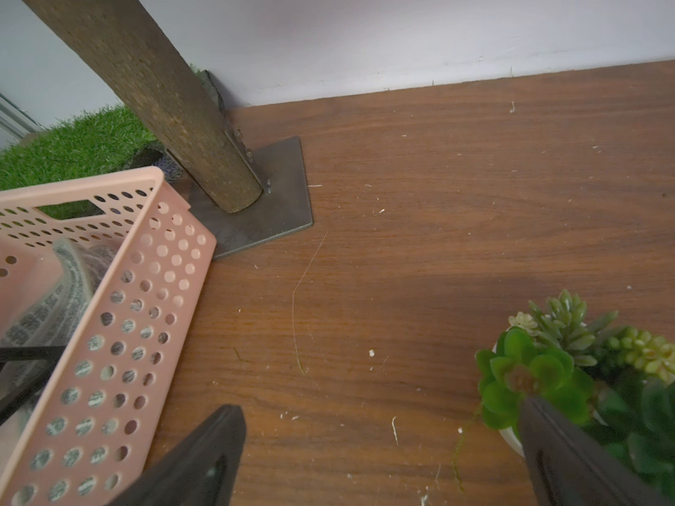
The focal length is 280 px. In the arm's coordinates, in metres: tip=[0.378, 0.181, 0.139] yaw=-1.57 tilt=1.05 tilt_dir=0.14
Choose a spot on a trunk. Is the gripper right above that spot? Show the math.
Trunk: pixel (164, 100)
Going straight down, the gripper lands at: (408, 433)
Error right in the picture ~ -0.165 m
Error up in the picture ~ 0.206 m
Picture right, in the arm's axes = (cos(yaw), sin(yaw)) = (cos(-1.57), sin(-1.57)) = (0.001, -1.000)
Picture up, in the arm's axes = (-sin(yaw), cos(yaw)) = (1.000, 0.001)
Move = error right * picture right + error up * picture up = -0.165 * (0.001, -1.000) + 0.206 * (1.000, 0.001) = (0.206, 0.165) m
New position = tip + move = (0.378, 0.181) + (0.206, 0.165) = (0.584, 0.346) m
Length of the move = sqrt(0.206**2 + 0.165**2) = 0.264 m
Lined up (within 0.02 m)? 0.264 >= 0.02, so no
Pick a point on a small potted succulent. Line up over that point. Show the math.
Small potted succulent: pixel (568, 363)
Going straight down, the gripper lands at: (408, 433)
Error right in the picture ~ 0.085 m
Error up in the picture ~ 0.025 m
Picture right, in the arm's axes = (cos(yaw), sin(yaw)) = (cos(-1.57), sin(-1.57)) = (0.001, -1.000)
Picture up, in the arm's axes = (-sin(yaw), cos(yaw)) = (1.000, 0.001)
Move = error right * picture right + error up * picture up = 0.085 * (0.001, -1.000) + 0.025 * (1.000, 0.001) = (0.025, -0.085) m
New position = tip + move = (0.378, 0.181) + (0.025, -0.085) = (0.403, 0.096) m
Length of the move = sqrt(0.025**2 + (-0.085)**2) = 0.089 m
Lined up already (within 0.02 m)? 0.089 >= 0.02, so no
